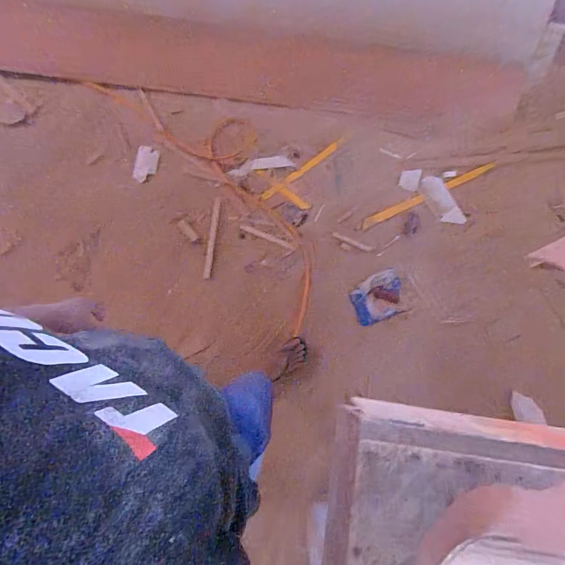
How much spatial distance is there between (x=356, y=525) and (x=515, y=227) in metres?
1.479

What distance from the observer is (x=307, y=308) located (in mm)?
1576

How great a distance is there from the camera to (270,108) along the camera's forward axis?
5.588 ft

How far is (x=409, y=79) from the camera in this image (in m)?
1.688

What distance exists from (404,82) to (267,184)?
2.575ft

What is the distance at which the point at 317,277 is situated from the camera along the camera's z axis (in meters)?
1.576

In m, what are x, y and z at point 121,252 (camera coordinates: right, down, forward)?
(-0.690, -0.128, 1.602)

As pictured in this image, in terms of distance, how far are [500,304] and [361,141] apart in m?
0.917

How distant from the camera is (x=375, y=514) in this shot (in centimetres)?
63.7

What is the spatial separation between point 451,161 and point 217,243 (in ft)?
3.607

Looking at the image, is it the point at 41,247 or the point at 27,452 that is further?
the point at 41,247

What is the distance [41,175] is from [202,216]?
30.70 inches

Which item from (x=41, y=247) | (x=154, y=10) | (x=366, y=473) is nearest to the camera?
(x=366, y=473)

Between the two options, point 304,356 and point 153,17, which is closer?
point 304,356

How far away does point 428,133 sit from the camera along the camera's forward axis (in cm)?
170.2

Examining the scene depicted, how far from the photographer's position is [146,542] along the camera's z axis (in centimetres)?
26.8

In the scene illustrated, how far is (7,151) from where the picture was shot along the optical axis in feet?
5.604

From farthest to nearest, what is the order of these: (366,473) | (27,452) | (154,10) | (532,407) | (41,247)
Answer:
1. (154,10)
2. (41,247)
3. (532,407)
4. (366,473)
5. (27,452)

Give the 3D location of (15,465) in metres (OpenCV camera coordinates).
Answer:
(-0.182, 0.125, 0.255)

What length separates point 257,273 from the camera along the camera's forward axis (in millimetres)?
1577

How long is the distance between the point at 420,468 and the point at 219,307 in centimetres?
103.7

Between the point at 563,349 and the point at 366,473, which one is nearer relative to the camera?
the point at 366,473

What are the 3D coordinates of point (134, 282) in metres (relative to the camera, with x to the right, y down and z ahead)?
(-0.623, 0.001, 1.575)
